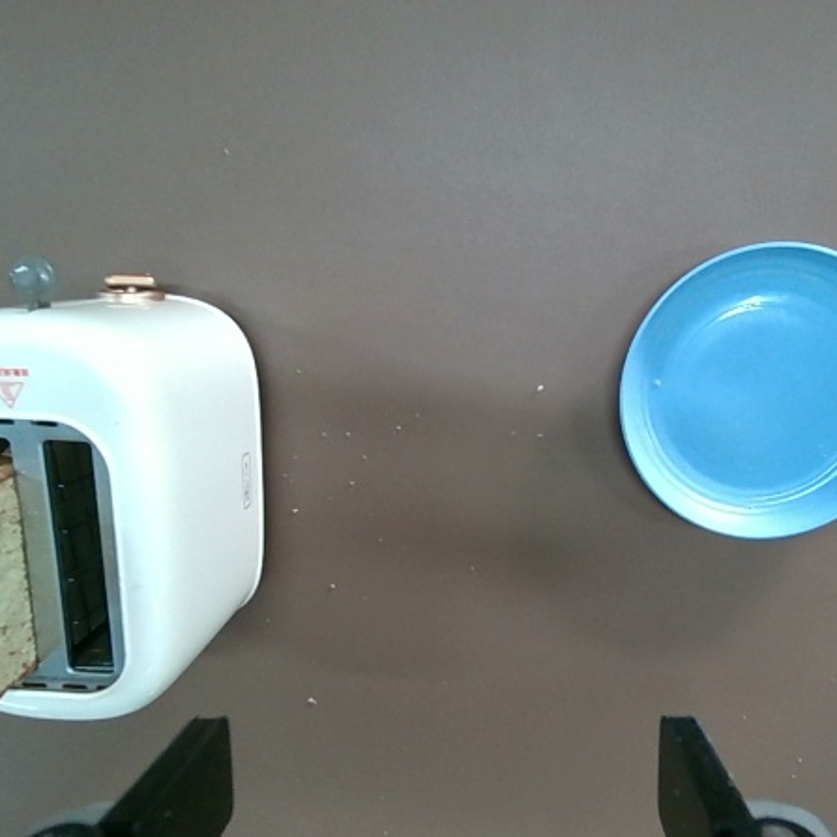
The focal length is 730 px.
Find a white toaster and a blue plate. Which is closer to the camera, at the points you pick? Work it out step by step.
White toaster: at (169, 487), depth ~ 37.4 cm
Blue plate: at (772, 392), depth ~ 49.5 cm
Depths: 37.4 < 49.5
Closer to the camera: white toaster
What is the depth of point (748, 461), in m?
0.507
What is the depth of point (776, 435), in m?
0.502
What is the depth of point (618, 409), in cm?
50.8
